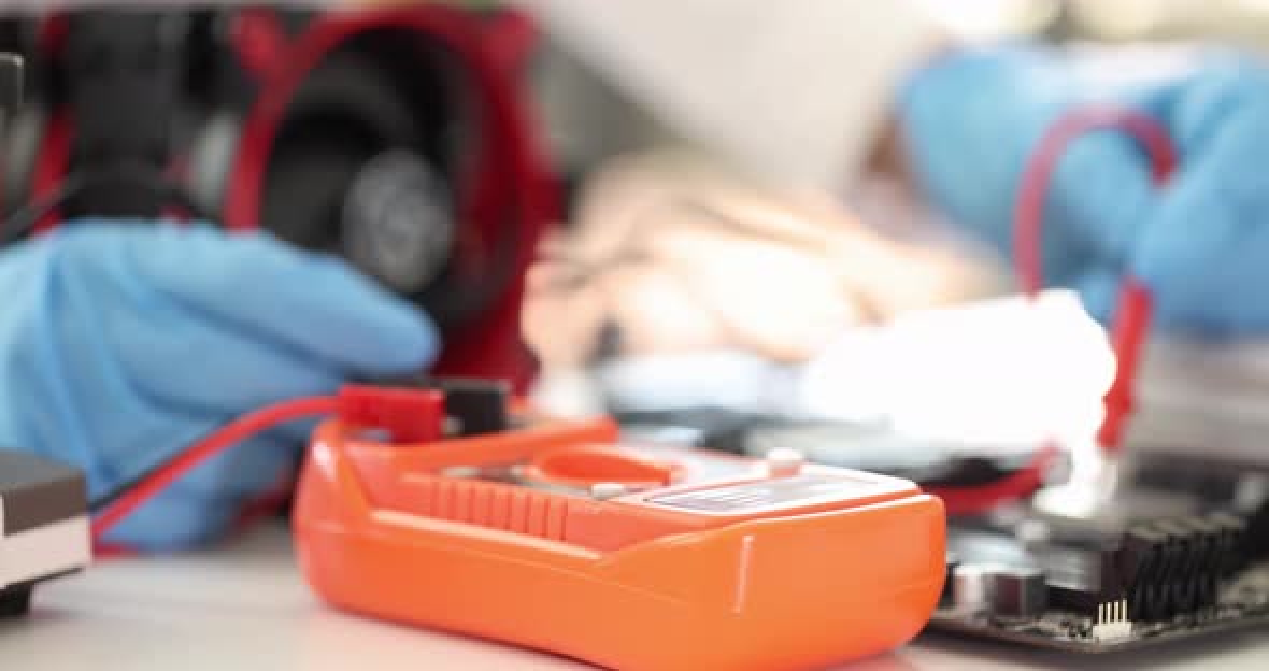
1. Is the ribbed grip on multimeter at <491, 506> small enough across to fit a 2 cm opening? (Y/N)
Y
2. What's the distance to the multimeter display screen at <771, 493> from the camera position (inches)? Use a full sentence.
The estimated depth of the multimeter display screen at <771, 493> from the camera is 18.7 in.
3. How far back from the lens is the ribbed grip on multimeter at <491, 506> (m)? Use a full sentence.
Looking through the camera, the ribbed grip on multimeter at <491, 506> is about 0.491 m away.
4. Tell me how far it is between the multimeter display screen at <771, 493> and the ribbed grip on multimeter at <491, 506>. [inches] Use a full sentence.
The 3D distance between the multimeter display screen at <771, 493> and the ribbed grip on multimeter at <491, 506> comes to 2.1 in.
